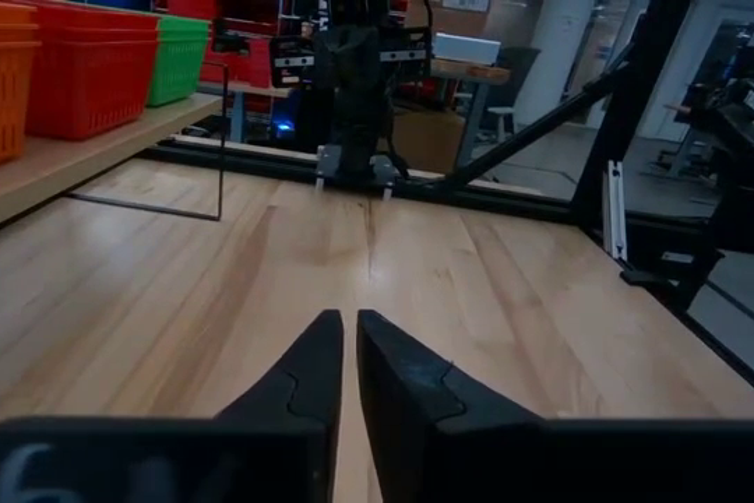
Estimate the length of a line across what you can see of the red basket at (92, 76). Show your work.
Physical size ≈ 5.5 cm
Opposite edges: (92, 44), (92, 134)
Apparent size = 134 - 44 = 90 px
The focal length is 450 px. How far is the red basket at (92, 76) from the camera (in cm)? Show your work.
Distance from the camera = focal length * physical size / apparent size = 450 * 5.5 / 90 = 27.5 cm
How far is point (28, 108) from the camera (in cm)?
26.5
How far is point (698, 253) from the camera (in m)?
0.709
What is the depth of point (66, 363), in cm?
31.1
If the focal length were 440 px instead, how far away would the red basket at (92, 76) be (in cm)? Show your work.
Distance from the camera = focal length * physical size / apparent size = 440 * 5.5 / 90 = 26.9 cm
